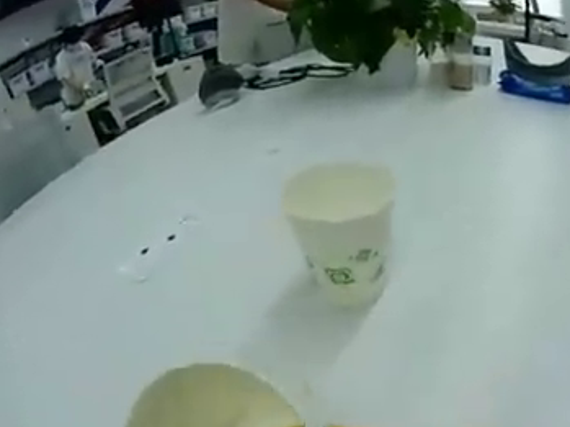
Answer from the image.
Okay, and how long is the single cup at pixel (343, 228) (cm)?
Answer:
10 centimeters
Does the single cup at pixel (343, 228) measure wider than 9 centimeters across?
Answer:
No
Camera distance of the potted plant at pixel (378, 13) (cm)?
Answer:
49 centimeters
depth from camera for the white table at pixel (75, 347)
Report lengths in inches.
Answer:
10 inches
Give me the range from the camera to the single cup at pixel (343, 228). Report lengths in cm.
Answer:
19 centimeters
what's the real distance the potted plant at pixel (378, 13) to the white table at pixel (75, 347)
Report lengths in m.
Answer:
0.66 meters
